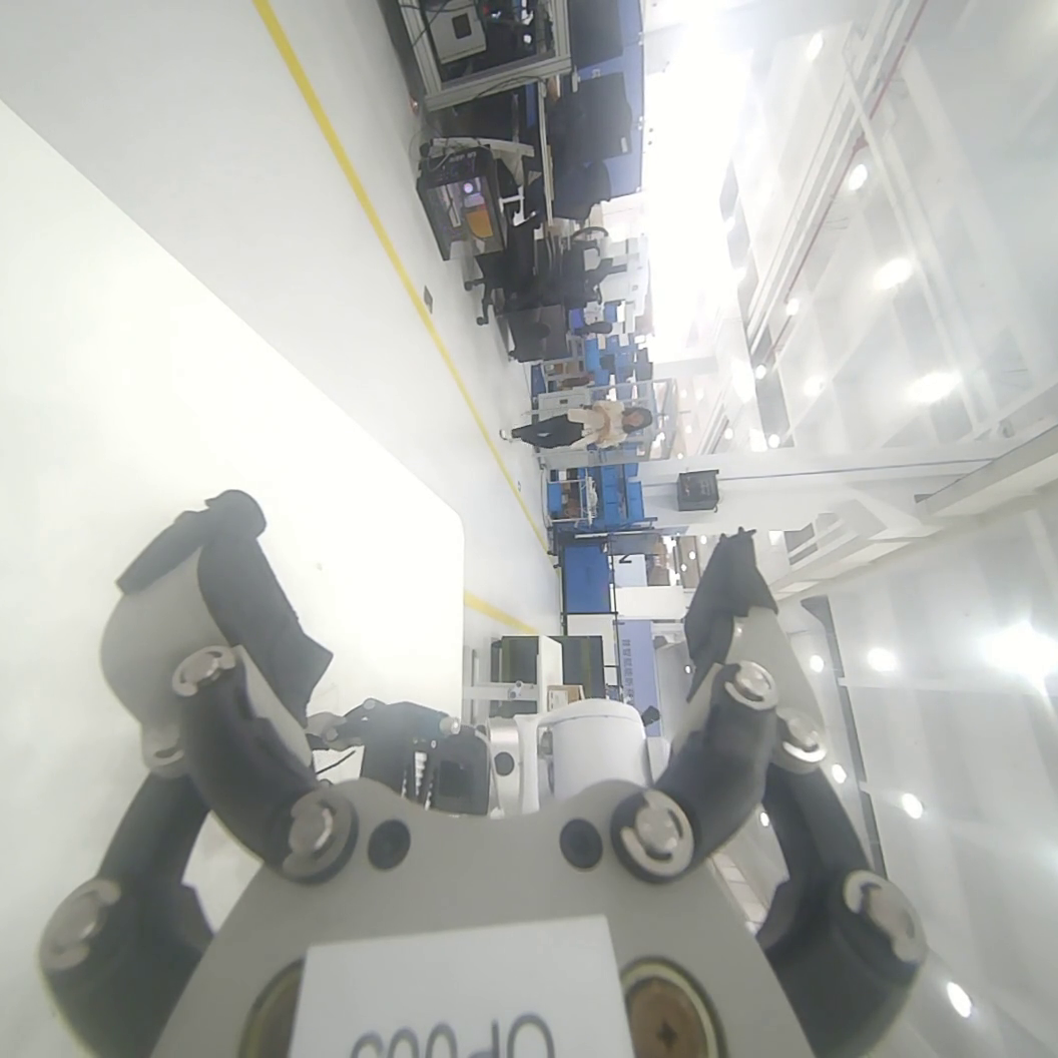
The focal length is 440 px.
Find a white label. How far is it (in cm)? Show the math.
Location: (532, 990)
Edge pixels: (302, 986), (619, 986)
Size in pixels = 619 - 302 = 317 px
True size ≈ 3.8 cm
Distance from the camera = focal length * true size / size in pixels = 440 * 3.8 / 317 = 5.3 cm
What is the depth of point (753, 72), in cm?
494.3
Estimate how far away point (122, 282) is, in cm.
29.9
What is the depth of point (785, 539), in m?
6.367
